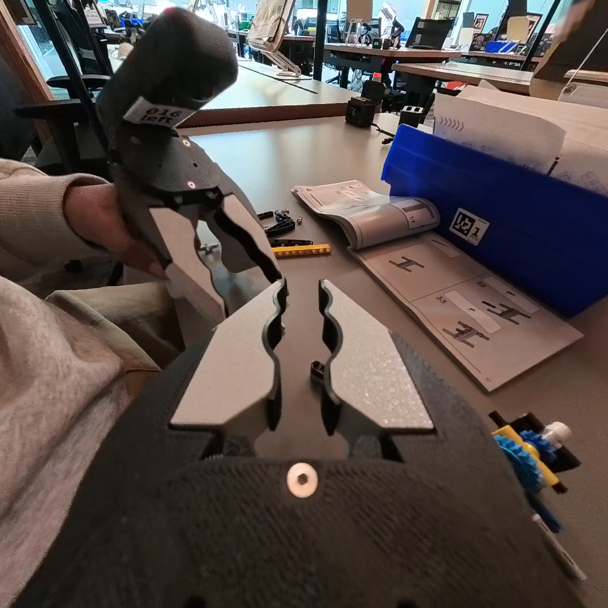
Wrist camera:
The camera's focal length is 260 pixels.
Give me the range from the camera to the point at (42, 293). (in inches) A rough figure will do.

Approximately 46in.

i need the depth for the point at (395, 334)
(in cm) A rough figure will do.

It's roughly 9cm from the lens.

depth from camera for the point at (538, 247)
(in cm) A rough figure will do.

Its depth is about 24cm.

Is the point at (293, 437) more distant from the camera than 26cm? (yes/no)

No

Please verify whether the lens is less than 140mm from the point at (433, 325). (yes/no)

No

